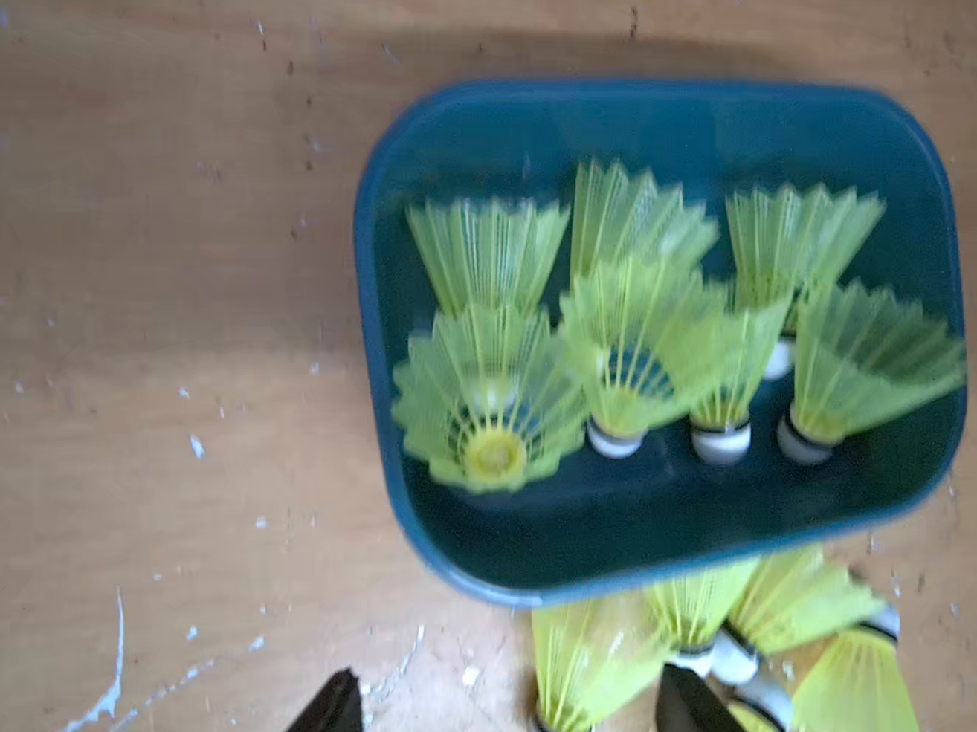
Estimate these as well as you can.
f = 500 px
the shuttlecock seen at (879, 356) distance from viewpoint (cm): 22.0
end effector centering move for the shuttlecock seen at (879, 356) (cm; count left and up as positive): [-16.8, 0.8]
